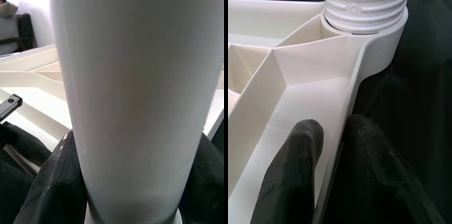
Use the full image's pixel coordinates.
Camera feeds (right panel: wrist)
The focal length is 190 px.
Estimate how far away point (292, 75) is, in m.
0.147
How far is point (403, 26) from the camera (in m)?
0.120
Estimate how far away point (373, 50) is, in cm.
12.0
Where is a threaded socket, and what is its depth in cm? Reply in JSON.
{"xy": [365, 12], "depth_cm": 10.7}
